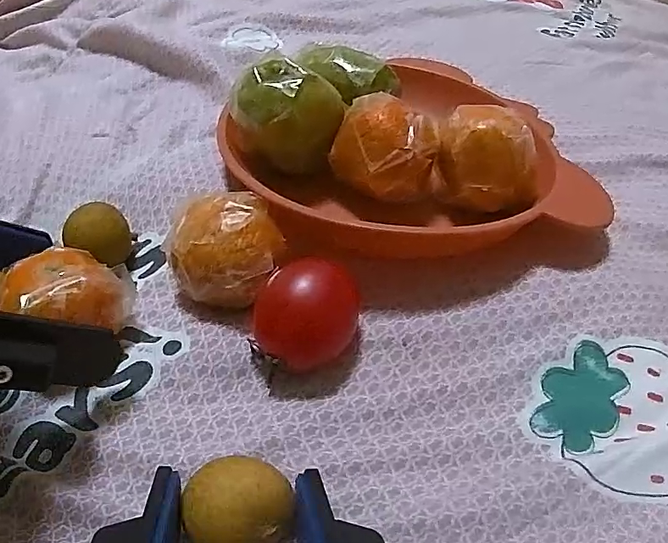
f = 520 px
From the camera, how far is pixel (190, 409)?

0.136 m

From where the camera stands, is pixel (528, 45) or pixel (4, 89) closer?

pixel (4, 89)

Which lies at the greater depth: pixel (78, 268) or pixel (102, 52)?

pixel (102, 52)

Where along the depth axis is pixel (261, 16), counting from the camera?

0.306 m

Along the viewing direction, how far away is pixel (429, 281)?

0.164 m

